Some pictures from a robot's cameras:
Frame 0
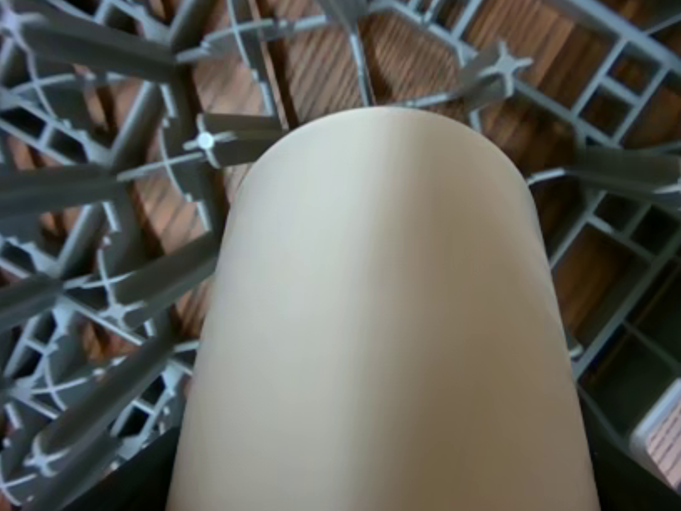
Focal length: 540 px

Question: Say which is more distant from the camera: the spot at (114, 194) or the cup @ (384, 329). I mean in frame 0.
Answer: the spot at (114, 194)

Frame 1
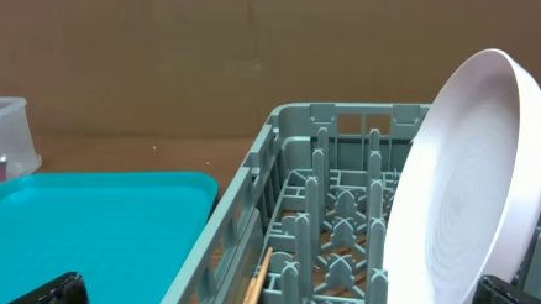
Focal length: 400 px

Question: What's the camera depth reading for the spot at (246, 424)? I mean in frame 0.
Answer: approximately 7.0 centimetres

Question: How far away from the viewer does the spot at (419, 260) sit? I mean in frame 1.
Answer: approximately 28.5 centimetres

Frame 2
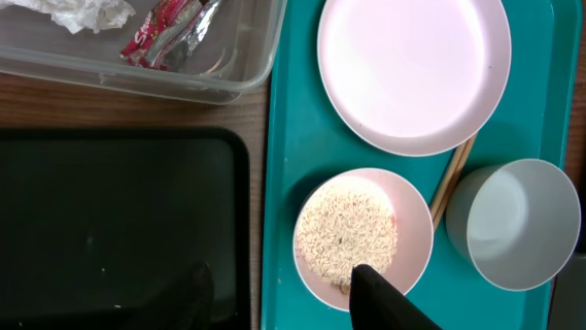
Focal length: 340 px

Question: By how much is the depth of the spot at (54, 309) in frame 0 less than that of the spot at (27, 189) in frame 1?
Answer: 30.3 centimetres

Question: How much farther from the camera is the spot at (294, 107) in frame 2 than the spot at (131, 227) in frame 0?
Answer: 6.5 centimetres

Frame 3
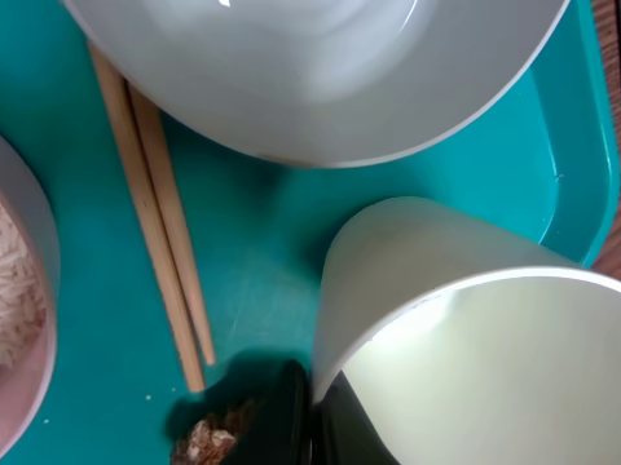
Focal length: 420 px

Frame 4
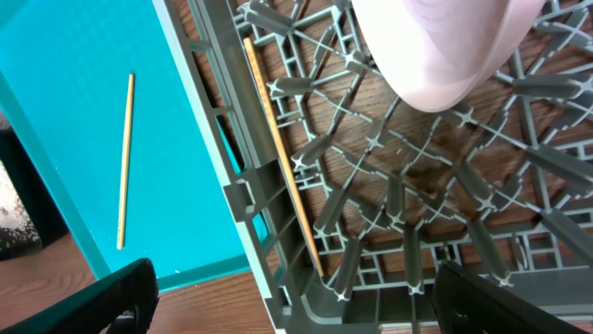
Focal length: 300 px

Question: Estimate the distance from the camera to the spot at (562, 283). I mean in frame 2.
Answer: approximately 36.5 centimetres

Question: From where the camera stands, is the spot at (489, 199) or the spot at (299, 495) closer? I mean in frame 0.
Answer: the spot at (299, 495)

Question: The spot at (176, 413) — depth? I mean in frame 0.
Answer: approximately 23.7 centimetres

